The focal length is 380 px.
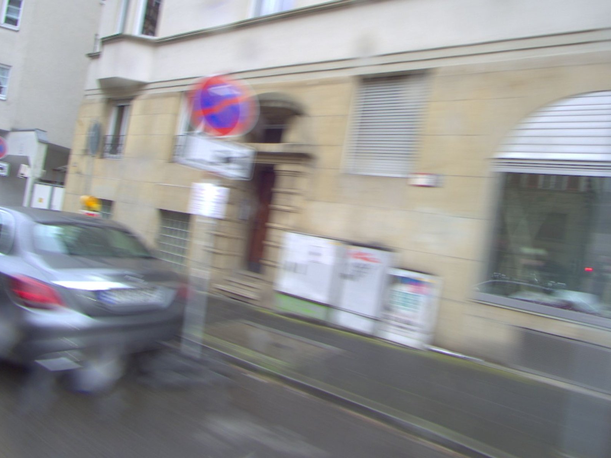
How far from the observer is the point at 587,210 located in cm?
511

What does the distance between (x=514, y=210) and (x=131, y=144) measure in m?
9.64

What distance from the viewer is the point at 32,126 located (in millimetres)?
16079

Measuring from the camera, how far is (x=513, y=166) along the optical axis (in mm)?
5293

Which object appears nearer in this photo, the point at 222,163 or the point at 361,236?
the point at 222,163

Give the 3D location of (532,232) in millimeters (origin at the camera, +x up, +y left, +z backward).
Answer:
(-45, -3212, -5206)

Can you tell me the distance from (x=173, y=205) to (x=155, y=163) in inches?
55.6

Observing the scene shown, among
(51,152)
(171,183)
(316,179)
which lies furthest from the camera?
(51,152)

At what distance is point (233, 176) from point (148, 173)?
7.18 m

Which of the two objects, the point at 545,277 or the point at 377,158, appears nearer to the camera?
the point at 545,277

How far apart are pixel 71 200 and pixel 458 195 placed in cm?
1158

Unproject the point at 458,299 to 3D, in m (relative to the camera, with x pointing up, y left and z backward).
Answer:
(-1.01, -2.27, -5.49)

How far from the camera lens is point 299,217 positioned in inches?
285

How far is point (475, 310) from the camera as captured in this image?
5359mm

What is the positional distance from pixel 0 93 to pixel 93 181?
397 inches

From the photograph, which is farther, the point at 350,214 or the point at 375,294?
the point at 350,214

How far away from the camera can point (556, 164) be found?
500 cm

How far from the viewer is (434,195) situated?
231 inches

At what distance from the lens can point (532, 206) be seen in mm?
5379

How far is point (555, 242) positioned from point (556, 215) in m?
0.51

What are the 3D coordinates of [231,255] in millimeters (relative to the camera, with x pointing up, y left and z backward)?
(-571, 1614, -8304)

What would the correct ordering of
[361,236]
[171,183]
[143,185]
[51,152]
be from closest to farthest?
[361,236] < [171,183] < [143,185] < [51,152]

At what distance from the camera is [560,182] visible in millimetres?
5310
